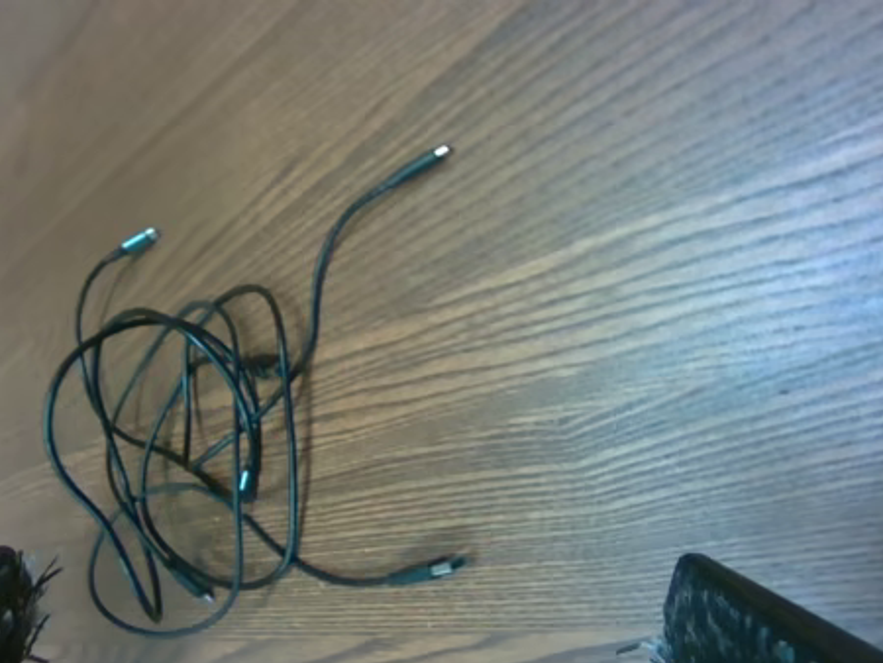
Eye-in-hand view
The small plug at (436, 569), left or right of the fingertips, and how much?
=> Should be 3.6 cm to the right.
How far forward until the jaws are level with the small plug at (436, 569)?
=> Approximately 16.6 cm.
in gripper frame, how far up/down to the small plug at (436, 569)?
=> The gripper should go 15.4 cm down.
